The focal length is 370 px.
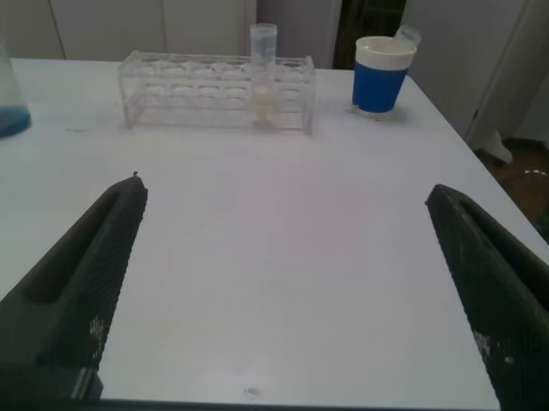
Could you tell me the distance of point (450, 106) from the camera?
1.610 meters

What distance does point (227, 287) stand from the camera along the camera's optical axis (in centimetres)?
29.0

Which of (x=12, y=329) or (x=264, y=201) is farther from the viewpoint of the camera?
(x=264, y=201)

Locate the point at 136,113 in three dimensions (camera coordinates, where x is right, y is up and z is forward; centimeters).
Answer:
(-18.2, 12.1, 48.1)

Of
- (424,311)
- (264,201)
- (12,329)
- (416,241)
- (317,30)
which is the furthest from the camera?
(317,30)

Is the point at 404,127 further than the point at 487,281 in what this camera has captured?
Yes

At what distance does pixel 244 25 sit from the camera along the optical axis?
1.051 meters

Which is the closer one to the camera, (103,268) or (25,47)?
(103,268)

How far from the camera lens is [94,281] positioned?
8.2 cm

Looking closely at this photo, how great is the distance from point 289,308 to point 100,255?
212 mm

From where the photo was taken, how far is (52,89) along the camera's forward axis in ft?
1.810

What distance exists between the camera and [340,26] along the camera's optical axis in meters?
1.216

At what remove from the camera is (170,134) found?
463 mm

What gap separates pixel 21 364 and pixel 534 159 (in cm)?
217.4

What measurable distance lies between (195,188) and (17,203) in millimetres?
172

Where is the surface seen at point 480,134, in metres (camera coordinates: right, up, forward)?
(0.918, 0.319, 1.696)

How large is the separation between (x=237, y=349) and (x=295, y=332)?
0.141 ft

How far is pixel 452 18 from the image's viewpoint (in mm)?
1413

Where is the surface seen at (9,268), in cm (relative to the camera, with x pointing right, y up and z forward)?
(-21.4, -5.1, 28.6)

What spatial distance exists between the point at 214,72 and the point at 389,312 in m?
0.353

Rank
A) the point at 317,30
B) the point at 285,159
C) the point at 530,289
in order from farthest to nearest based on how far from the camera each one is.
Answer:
the point at 317,30
the point at 285,159
the point at 530,289

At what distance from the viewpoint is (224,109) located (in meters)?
0.484

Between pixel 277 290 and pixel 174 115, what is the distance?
0.303 m
